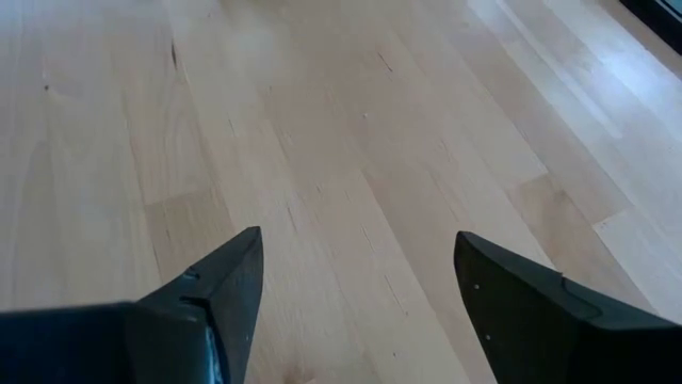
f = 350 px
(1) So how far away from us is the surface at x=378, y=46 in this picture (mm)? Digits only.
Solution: 312
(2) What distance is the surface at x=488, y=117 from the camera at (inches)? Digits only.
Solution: 11.4
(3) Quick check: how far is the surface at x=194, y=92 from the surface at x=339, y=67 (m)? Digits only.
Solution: 0.119
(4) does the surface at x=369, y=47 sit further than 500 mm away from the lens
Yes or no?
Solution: no
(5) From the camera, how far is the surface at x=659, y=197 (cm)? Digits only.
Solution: 27.3
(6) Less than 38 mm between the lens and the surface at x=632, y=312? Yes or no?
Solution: no
